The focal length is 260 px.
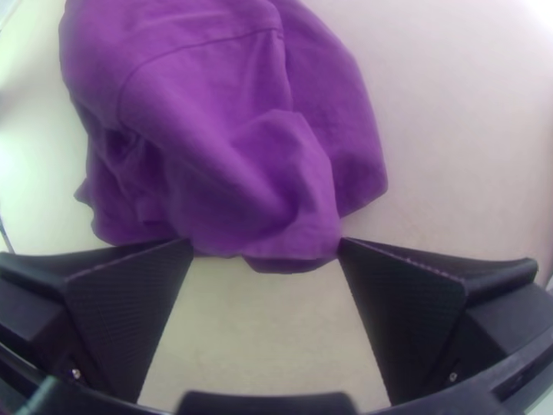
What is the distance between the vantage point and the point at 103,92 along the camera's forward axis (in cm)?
9.5

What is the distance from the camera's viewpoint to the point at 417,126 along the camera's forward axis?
168 mm

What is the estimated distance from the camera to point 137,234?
0.510 ft

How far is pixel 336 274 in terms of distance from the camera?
0.182 metres

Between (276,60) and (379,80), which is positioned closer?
(276,60)

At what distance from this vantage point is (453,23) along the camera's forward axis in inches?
6.08

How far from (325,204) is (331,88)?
8.3 centimetres

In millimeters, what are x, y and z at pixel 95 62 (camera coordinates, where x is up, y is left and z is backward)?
(67, 87, -90)

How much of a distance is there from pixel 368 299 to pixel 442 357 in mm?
42

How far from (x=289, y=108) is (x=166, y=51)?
0.069 meters

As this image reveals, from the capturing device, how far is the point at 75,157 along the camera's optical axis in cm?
20.4

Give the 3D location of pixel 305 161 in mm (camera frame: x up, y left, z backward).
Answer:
(19, -12, -107)

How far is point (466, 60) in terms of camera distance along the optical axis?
157 millimetres

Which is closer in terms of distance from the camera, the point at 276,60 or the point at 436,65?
the point at 276,60

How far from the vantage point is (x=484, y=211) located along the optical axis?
6.47 inches

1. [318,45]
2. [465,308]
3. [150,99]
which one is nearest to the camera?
[465,308]

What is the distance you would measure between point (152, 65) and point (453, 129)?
0.674 feet

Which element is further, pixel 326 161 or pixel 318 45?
pixel 318 45

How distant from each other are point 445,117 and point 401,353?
0.173m

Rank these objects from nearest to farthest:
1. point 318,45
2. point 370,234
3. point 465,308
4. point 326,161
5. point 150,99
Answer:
point 465,308 → point 150,99 → point 326,161 → point 318,45 → point 370,234

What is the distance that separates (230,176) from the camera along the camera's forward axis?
0.345 ft

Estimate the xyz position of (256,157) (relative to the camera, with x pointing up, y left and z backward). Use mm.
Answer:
(22, 9, -113)

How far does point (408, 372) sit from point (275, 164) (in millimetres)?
96
